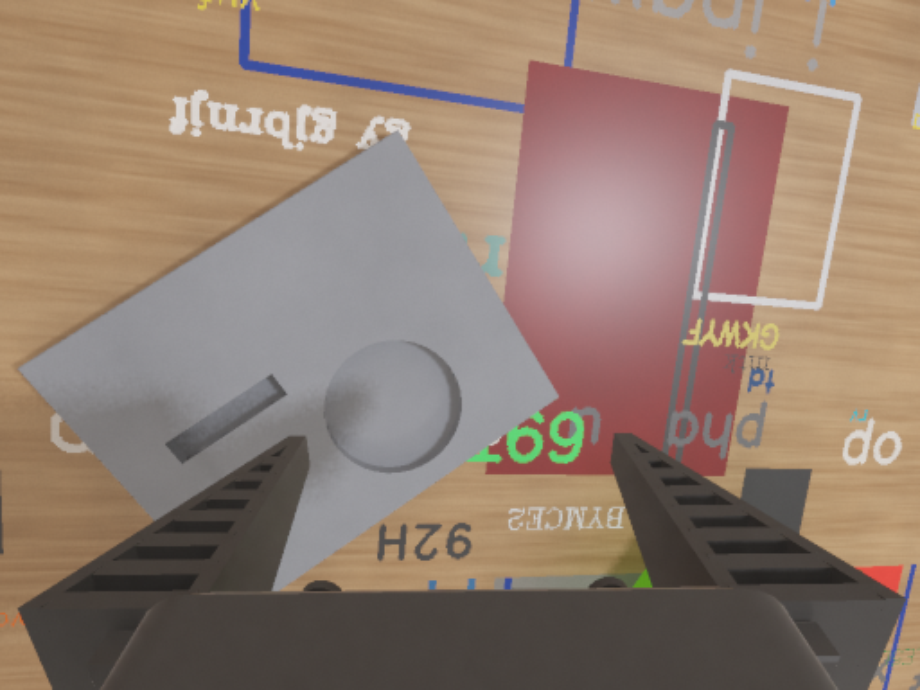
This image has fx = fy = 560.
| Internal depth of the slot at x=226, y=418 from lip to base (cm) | 0.8 |
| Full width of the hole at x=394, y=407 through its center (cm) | 5.1 |
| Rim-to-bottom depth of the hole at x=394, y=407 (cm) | 0.6 |
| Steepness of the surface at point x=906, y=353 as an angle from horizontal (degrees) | 0 |
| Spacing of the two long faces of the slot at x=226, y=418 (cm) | 0.9 |
